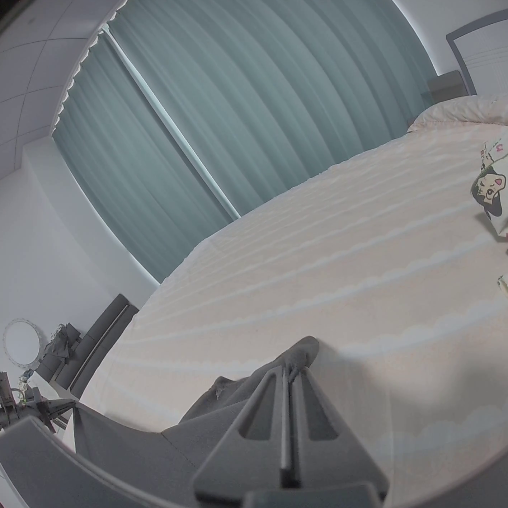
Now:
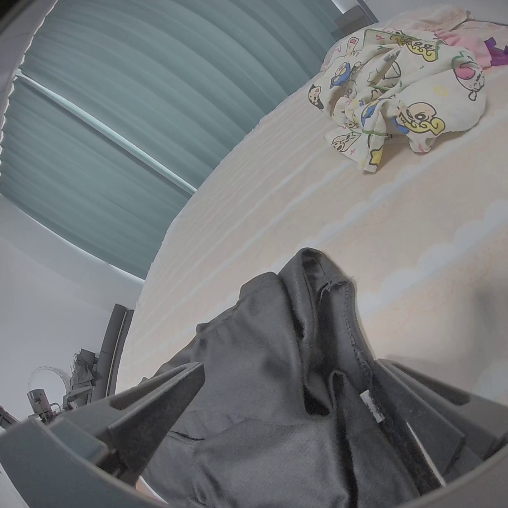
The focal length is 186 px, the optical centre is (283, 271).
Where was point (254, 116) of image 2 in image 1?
[322, 160]
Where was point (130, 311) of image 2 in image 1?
[132, 307]
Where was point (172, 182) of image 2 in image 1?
[216, 198]
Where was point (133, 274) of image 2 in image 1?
[149, 273]
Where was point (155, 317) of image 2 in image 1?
[138, 377]
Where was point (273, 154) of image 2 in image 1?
[369, 236]
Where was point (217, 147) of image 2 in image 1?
[274, 179]
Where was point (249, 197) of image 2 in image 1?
[325, 311]
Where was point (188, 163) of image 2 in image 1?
[239, 186]
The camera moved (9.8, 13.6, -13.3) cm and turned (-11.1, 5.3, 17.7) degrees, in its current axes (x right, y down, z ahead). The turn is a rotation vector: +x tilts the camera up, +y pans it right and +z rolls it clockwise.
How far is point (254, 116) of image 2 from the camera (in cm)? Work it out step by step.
Same point in image 1: (322, 160)
Lens distortion: too large to triangulate
Estimated depth: about 108.5 cm
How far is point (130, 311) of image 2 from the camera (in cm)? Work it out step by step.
Same point in image 1: (132, 307)
Lens distortion: too large to triangulate
Estimated depth: about 186.0 cm
